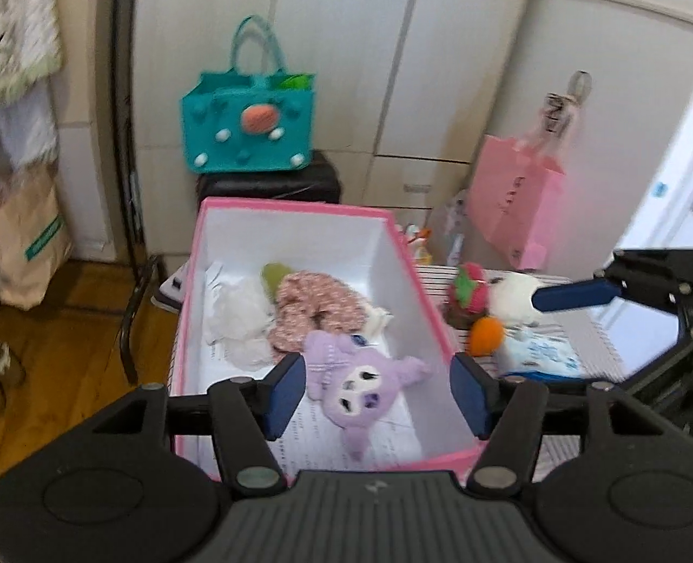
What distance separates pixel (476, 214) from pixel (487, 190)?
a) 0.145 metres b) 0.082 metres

b) 0.082 metres

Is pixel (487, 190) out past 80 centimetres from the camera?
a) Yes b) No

a) Yes

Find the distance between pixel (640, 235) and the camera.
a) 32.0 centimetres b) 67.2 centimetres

b) 67.2 centimetres

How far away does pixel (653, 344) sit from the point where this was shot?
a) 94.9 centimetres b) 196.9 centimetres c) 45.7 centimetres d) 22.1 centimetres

a) 94.9 centimetres

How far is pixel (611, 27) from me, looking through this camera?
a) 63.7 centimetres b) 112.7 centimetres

a) 63.7 centimetres

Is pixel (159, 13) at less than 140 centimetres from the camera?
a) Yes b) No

a) Yes

